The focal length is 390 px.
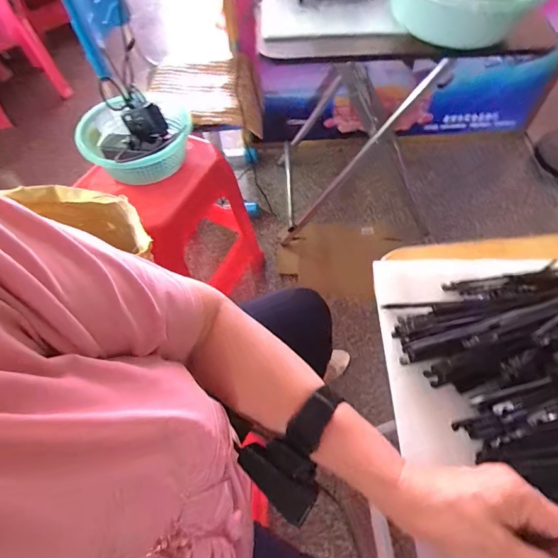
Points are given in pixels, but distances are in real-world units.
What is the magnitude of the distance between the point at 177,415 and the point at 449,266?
33.0cm

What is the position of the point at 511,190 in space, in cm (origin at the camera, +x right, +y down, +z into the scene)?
(85.2, -32.5, 142.8)

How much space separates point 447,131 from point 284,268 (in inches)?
35.23

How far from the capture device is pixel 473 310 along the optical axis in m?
0.381

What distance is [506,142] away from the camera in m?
1.499

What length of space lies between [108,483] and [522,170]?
165.2cm

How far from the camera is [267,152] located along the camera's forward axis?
1.591m

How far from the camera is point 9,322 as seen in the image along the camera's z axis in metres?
0.187

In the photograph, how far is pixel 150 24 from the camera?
2.108 metres

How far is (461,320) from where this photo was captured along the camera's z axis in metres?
0.378

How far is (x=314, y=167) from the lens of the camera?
1.648 metres

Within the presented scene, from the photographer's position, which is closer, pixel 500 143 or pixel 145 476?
pixel 145 476

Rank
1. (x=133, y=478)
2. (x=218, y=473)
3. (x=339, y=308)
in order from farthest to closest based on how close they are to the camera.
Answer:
1. (x=339, y=308)
2. (x=218, y=473)
3. (x=133, y=478)

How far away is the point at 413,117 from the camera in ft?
4.992

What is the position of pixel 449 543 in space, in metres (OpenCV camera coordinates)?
(0.112, 0.173, 0.255)

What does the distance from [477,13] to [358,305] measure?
0.762m

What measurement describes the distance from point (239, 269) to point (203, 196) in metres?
0.307

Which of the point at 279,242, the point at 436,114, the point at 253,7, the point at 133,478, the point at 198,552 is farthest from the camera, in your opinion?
the point at 436,114

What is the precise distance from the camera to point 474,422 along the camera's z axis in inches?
13.23

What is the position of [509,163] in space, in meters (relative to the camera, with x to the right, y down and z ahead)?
(0.859, -0.430, 1.448)

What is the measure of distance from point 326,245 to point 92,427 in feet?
3.881

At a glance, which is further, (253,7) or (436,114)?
(436,114)

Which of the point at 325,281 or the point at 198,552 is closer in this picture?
the point at 198,552
